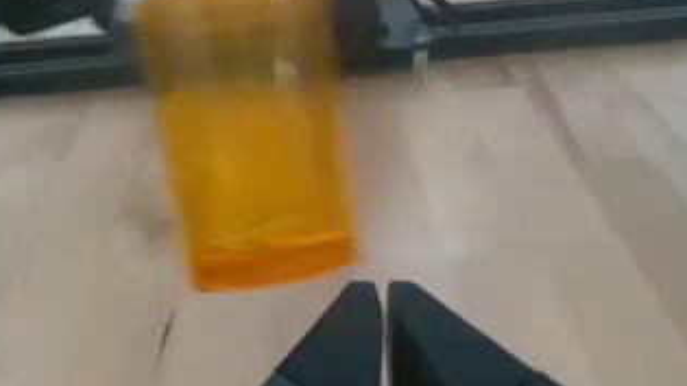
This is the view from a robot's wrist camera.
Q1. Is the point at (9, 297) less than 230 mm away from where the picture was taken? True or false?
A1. False.

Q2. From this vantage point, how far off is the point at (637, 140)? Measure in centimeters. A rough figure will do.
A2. 46 cm.

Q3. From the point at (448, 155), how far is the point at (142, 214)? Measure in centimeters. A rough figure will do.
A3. 19 cm.

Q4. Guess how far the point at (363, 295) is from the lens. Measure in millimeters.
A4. 99 mm.

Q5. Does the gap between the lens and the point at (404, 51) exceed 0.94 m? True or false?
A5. False.

